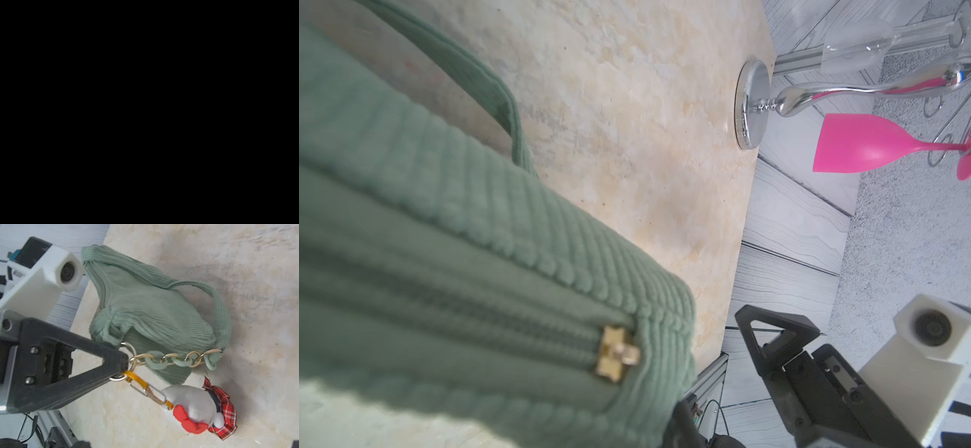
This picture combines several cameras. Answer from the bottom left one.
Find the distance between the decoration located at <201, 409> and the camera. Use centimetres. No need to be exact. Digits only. 19
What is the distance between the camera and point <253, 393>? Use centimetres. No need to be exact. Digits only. 23
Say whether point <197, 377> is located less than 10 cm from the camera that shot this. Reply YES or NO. NO
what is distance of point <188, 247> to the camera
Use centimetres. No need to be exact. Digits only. 36
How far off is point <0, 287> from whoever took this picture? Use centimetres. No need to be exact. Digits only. 22
